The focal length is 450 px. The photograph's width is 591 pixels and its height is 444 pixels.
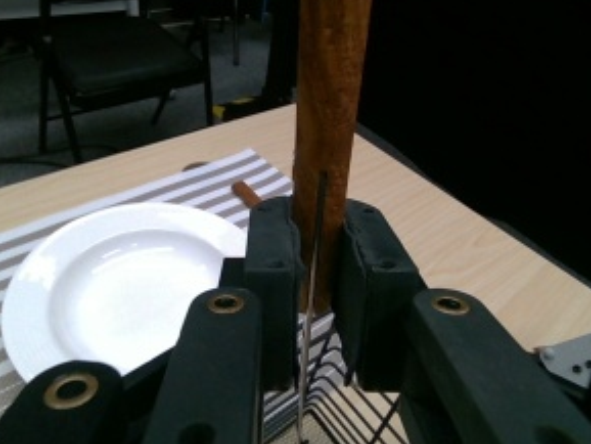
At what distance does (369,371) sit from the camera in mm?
84

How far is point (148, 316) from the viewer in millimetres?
360

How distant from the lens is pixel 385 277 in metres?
0.078

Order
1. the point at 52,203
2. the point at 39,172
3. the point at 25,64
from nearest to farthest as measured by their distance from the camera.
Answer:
the point at 52,203
the point at 39,172
the point at 25,64

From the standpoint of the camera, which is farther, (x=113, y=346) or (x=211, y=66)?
(x=211, y=66)

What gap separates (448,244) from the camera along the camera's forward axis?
49.7 centimetres

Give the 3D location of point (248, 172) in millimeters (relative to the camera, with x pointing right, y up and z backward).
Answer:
(-57, 59, -534)

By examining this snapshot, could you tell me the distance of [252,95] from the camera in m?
1.931

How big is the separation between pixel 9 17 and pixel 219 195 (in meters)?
1.824

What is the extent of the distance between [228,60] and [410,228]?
1898mm

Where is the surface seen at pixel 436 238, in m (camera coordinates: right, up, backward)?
(0.157, -0.018, -0.501)

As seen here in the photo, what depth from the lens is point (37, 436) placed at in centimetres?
4.9

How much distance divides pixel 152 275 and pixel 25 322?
0.106 meters

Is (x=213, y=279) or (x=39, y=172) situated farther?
(x=39, y=172)

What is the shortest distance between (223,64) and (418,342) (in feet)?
7.329

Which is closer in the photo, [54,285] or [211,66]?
[54,285]

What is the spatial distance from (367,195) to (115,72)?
0.834 metres

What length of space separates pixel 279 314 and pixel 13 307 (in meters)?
0.316

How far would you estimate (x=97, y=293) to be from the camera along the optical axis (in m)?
0.365

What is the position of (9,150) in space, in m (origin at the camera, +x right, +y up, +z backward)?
(-0.968, 0.242, -1.449)

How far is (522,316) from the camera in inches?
17.14

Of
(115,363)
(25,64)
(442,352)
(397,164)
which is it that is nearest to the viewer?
(442,352)

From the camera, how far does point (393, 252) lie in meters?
0.084
